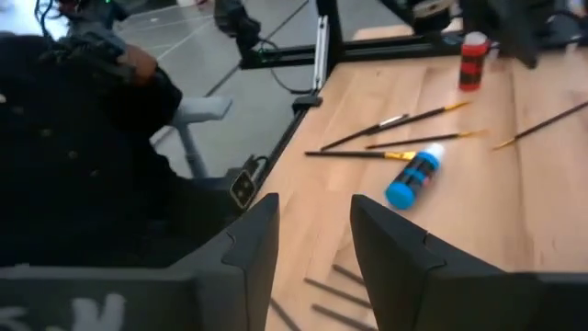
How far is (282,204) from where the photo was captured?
1.407 feet

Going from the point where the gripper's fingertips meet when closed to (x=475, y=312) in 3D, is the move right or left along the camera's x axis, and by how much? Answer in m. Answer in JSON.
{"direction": "right", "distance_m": 0.018}

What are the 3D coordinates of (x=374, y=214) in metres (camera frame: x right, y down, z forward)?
(0.024, 0.014, 0.085)

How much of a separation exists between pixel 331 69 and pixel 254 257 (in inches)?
26.45

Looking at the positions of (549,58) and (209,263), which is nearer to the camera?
(209,263)

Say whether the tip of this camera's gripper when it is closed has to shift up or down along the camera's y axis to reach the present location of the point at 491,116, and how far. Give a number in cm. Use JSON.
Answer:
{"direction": "up", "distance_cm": 9.4}

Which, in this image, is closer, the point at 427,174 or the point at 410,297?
the point at 410,297

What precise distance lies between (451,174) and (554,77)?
0.850 ft

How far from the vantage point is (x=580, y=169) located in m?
0.338

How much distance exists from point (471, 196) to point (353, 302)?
19.0cm

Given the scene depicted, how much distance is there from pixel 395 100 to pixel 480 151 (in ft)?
0.586

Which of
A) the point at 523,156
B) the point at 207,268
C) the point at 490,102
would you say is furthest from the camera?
the point at 490,102

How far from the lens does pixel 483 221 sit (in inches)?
12.86

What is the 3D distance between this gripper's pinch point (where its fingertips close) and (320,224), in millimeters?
283

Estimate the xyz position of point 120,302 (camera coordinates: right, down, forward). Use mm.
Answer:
(-20, 16, 35)

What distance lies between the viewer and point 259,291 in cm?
7.3

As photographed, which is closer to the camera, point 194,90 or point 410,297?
point 410,297

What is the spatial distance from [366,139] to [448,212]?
176 mm

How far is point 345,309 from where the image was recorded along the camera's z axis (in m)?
0.302

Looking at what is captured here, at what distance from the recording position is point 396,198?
35.2 centimetres

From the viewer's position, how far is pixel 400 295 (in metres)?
0.069

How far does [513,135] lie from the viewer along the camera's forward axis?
399 mm

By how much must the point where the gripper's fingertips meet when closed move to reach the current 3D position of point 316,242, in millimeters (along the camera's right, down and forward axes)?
(20, 74, 260)

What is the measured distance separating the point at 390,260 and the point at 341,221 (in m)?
0.314

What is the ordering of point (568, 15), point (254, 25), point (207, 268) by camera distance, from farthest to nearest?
point (254, 25)
point (568, 15)
point (207, 268)

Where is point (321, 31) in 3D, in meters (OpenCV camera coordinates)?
(0.063, -0.290, 0.633)

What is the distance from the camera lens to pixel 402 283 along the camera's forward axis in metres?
0.067
